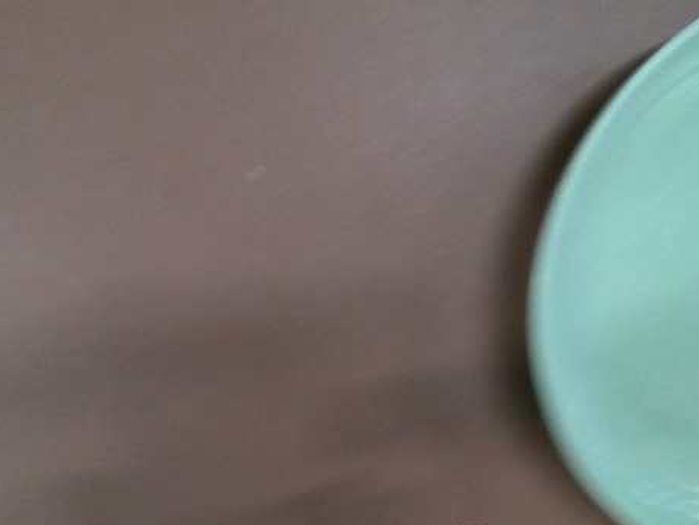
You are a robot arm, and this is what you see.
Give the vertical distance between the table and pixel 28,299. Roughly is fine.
0 cm
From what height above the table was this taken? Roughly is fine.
21 cm
